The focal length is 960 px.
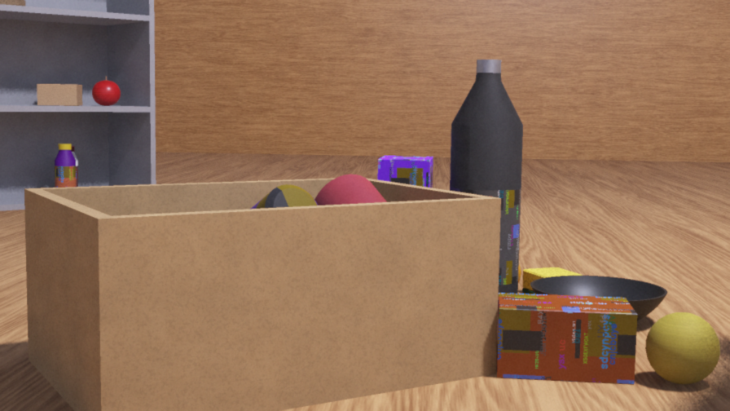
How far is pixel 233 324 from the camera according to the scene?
2.549ft

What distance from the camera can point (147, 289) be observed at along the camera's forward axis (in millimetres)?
737

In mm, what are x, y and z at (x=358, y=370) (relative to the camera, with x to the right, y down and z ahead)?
(-6, 145, 843)

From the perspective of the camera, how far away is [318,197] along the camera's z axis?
0.971 m

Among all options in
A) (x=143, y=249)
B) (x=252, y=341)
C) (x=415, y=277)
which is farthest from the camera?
(x=415, y=277)

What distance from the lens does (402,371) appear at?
868mm

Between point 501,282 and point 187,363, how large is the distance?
0.507 m

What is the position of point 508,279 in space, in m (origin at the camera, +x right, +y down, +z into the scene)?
(0.175, 0.090, 1.168)

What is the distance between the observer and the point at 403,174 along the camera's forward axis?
116.9cm

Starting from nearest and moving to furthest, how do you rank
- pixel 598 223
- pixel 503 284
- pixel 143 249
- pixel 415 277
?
pixel 143 249
pixel 415 277
pixel 503 284
pixel 598 223

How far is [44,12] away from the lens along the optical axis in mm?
2192

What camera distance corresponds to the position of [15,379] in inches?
34.83

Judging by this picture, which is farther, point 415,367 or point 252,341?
point 415,367

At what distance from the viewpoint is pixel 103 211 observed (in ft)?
3.155

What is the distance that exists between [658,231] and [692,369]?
3.797 ft

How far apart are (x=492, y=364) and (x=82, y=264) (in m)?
0.396

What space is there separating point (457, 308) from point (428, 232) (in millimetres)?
81

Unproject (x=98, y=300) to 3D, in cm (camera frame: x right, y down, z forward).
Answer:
(-19.9, 7.1, 72.0)

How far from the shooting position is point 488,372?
92.0cm

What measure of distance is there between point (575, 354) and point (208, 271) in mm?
361

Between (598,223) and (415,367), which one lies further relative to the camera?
(598,223)

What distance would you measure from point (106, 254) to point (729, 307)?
2.811ft
